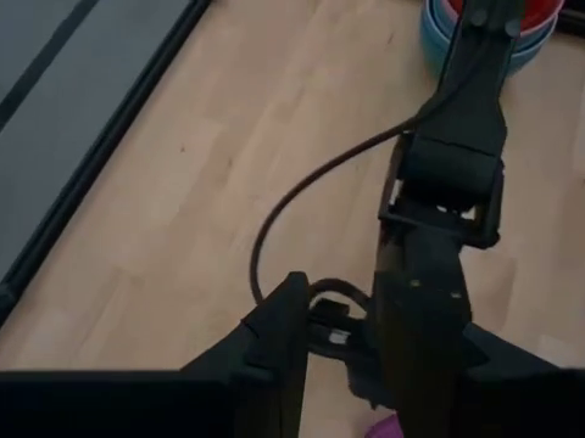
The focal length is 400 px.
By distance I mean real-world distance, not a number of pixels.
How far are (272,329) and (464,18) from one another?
0.977 feet

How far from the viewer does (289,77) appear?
0.60 m

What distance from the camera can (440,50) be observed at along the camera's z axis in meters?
0.53

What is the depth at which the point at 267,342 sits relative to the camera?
2.64 inches

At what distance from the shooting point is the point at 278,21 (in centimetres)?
64.2

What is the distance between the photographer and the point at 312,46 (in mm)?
620

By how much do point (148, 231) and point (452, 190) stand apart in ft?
1.28

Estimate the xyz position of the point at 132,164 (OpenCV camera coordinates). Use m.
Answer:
(-0.222, -0.075, 0.555)

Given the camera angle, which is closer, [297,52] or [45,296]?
[45,296]

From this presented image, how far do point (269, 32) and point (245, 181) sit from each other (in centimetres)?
26.8

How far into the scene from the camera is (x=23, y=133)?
1461 mm

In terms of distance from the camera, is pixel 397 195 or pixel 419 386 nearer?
pixel 419 386

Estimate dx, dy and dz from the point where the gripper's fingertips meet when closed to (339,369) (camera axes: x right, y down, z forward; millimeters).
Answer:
(39, 153, 341)

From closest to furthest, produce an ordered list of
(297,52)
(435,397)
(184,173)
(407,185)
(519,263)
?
1. (435,397)
2. (407,185)
3. (519,263)
4. (184,173)
5. (297,52)

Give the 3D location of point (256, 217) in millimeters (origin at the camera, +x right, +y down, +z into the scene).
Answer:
(-47, -2, 520)

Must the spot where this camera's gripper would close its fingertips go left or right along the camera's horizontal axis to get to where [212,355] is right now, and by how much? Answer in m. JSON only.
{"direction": "left", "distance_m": 0.027}

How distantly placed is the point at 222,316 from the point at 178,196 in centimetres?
17.3

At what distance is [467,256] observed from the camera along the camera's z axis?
491 mm

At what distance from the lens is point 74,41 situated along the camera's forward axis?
1609mm

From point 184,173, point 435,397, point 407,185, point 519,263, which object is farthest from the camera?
point 184,173

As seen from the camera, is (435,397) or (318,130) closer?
(435,397)

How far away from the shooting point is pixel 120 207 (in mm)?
532

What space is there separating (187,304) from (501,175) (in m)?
0.37

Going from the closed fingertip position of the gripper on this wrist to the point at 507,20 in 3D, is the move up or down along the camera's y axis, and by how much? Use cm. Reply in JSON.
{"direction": "up", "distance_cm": 16.4}

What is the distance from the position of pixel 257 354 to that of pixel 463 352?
3.3 centimetres

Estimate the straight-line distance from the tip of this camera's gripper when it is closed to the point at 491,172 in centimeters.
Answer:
20.7

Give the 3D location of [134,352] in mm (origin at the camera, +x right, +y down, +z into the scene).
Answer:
(-184, 156, 465)
